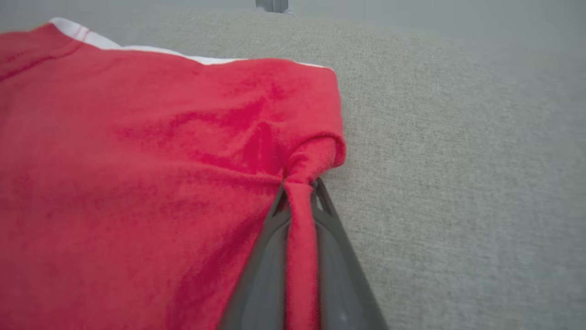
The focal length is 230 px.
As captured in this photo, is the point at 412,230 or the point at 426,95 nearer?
the point at 412,230

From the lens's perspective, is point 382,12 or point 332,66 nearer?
point 332,66

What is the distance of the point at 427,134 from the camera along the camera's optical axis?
0.455 ft

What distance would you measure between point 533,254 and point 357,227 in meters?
0.085

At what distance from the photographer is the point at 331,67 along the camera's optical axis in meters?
0.176

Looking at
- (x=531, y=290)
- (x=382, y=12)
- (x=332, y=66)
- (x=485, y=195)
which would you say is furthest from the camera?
(x=382, y=12)

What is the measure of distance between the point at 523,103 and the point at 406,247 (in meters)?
0.156

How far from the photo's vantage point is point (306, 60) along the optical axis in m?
0.180

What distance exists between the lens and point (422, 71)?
176mm

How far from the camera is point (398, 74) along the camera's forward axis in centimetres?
17.3

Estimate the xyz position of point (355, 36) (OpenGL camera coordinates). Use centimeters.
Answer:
(5.9, 11.8, -20.8)

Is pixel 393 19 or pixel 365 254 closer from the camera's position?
pixel 365 254

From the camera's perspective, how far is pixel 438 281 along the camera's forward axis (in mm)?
95

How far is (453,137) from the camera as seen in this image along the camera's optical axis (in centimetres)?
13.8

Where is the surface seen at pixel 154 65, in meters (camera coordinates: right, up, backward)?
(-0.105, 0.075, -0.170)

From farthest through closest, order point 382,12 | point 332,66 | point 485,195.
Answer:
point 382,12 → point 332,66 → point 485,195

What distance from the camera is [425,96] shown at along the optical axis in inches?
6.24

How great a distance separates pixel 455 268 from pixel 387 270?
0.031 meters

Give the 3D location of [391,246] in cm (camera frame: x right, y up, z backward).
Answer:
(4.5, -3.8, -10.3)

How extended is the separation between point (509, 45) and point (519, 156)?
15.4 cm

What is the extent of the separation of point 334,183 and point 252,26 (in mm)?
181

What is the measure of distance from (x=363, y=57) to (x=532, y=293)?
177 mm

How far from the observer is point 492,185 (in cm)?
12.1
